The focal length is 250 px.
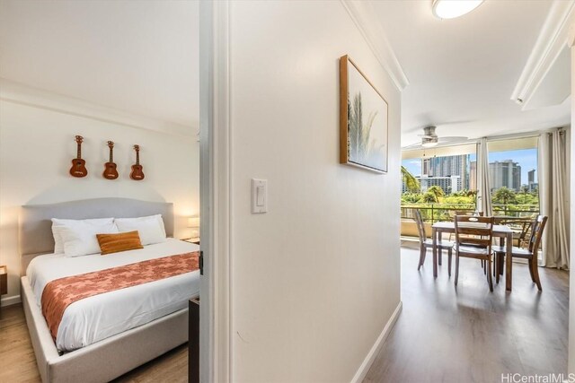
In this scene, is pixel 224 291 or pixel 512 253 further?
pixel 512 253

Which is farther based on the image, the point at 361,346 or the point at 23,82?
the point at 23,82

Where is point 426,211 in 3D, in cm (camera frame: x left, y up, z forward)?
(-339, -48, 618)

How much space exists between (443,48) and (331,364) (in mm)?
2387

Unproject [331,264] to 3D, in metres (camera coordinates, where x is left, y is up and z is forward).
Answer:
(-0.23, -0.38, 1.32)

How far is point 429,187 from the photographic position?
243 inches

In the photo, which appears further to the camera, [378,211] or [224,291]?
[378,211]

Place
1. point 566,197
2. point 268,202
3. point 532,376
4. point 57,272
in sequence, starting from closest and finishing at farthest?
point 268,202 → point 532,376 → point 57,272 → point 566,197

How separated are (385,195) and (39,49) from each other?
3.08 m

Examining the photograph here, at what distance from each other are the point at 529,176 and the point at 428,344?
14.8ft

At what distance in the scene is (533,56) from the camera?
2082 millimetres

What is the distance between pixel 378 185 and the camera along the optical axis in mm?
2008

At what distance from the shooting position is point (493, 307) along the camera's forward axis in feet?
8.73

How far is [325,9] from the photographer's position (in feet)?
4.27

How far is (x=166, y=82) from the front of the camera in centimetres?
260

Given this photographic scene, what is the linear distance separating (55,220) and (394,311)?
3.81 metres

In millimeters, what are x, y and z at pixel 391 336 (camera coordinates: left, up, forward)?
(-881, -1236, 2148)

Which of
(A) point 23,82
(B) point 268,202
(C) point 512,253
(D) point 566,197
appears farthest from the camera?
(D) point 566,197

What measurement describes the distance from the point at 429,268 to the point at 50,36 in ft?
16.9

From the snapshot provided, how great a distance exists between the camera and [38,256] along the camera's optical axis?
283 cm

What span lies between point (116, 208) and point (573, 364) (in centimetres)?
453

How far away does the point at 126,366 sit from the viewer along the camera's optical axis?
1683mm

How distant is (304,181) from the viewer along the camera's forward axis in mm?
1114
